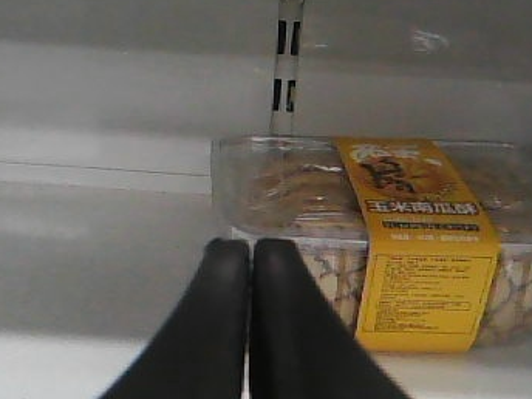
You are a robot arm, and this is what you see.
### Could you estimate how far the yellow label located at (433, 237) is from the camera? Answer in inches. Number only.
16.7

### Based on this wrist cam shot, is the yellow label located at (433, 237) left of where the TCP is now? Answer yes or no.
no

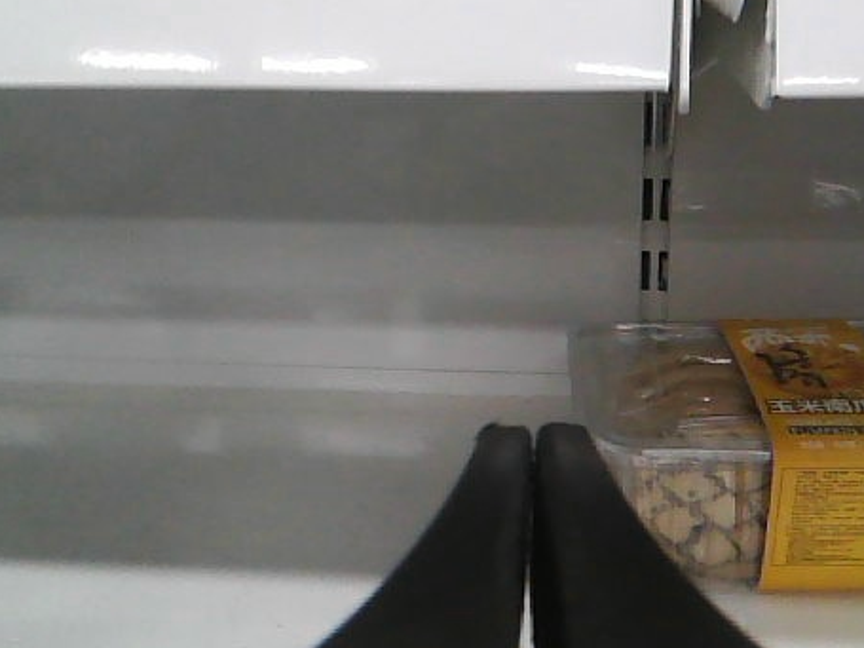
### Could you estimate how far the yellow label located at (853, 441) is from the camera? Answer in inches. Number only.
16.3

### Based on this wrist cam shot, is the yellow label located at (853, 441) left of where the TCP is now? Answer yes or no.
no

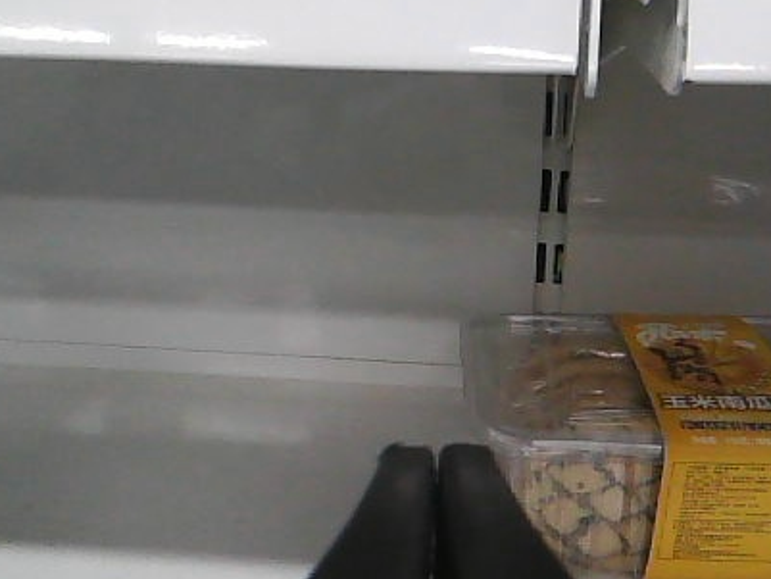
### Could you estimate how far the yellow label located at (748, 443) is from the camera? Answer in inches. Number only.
16.3

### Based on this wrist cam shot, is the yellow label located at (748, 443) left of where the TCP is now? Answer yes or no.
no

